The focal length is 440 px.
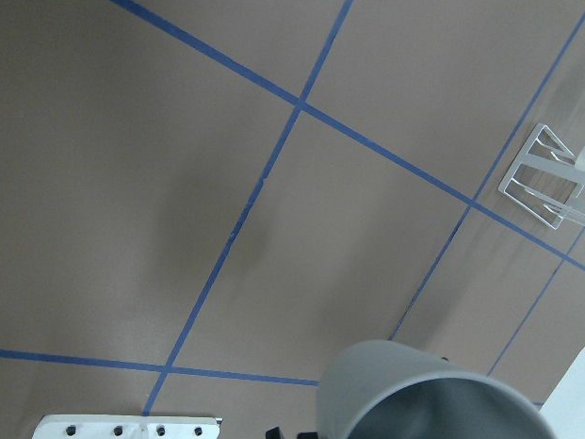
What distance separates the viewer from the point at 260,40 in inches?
18.89

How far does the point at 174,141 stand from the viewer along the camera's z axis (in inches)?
18.88

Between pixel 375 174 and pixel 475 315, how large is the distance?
461 millimetres

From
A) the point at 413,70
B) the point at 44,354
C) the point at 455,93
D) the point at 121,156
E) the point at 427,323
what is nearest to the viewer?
the point at 121,156

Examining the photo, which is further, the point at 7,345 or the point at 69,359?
the point at 69,359

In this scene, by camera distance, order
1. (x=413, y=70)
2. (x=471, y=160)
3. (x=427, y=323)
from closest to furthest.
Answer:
(x=413, y=70), (x=471, y=160), (x=427, y=323)

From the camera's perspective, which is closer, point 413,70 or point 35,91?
point 35,91

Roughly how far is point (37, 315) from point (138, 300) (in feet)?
0.353

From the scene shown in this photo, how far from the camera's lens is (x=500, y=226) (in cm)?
82.5

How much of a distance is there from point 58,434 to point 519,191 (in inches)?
32.50

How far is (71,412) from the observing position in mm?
552

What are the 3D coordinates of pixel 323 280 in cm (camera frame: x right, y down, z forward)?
(4.7, 9.3, 66.7)

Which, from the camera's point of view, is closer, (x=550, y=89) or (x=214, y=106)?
(x=214, y=106)

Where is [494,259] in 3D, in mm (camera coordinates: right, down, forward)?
(395, 79, 858)

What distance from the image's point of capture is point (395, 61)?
571mm

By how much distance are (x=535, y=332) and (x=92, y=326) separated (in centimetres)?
100.7

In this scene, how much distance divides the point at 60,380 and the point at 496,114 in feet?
2.386

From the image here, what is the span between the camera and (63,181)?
44.3 centimetres

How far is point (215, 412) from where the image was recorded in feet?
2.200

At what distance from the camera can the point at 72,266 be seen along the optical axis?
0.481 metres

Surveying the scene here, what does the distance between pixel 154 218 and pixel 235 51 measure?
20.6cm

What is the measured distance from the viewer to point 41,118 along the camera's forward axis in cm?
41.3

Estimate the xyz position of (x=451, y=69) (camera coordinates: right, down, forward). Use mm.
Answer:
(224, -212, 620)
